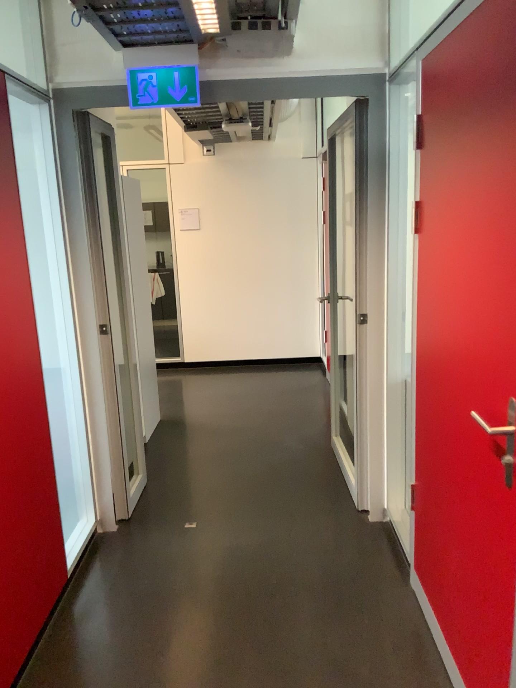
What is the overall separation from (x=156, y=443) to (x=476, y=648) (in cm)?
284

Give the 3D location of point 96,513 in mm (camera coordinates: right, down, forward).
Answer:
(-823, 909, 2912)

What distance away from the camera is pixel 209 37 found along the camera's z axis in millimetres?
2467

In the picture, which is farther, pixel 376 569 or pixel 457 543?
pixel 376 569

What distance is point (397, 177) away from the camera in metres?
2.53

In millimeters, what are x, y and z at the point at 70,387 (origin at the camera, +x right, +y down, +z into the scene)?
(-894, 242, 2707)

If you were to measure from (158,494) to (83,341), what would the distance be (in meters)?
1.11

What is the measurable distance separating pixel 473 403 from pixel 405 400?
3.18ft

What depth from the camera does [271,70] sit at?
2457 mm

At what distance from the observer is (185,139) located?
473 cm

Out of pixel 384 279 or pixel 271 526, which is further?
pixel 271 526

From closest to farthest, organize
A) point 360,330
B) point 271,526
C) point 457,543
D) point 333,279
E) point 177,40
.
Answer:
1. point 457,543
2. point 177,40
3. point 271,526
4. point 360,330
5. point 333,279

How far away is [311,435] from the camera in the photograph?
4176 mm

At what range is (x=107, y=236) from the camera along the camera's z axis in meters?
2.85

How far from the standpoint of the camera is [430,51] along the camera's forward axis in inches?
74.1

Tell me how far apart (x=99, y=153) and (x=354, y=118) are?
1.24 metres

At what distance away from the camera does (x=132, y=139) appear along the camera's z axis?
443 cm

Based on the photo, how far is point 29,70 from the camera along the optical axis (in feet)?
8.00

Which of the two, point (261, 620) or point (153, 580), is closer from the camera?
point (261, 620)

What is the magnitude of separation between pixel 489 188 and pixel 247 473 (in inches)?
101

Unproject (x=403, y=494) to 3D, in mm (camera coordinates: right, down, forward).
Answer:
(706, 764, 2736)

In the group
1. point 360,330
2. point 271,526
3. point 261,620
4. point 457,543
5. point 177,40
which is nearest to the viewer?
point 457,543

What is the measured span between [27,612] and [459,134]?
2.18 meters
